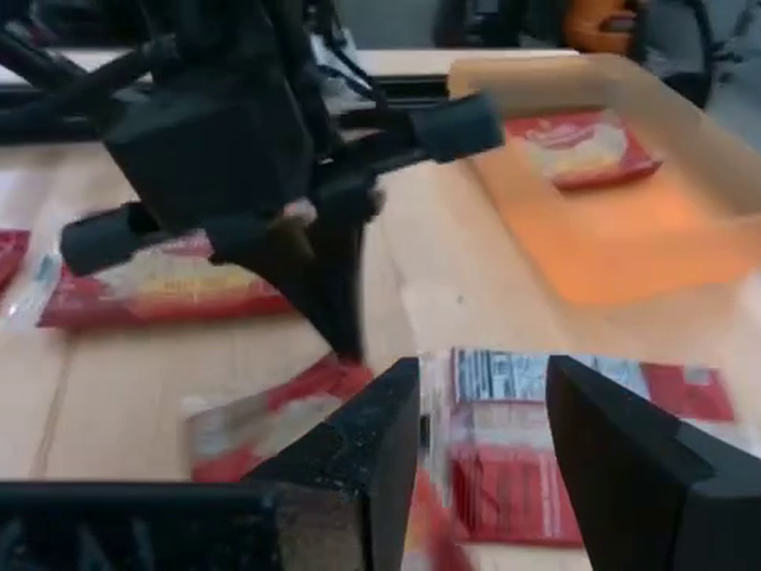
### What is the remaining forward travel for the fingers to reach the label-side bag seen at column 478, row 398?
139 mm

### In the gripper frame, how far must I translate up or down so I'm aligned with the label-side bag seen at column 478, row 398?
down 96 mm

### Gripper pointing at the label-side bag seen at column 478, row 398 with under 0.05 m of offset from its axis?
no

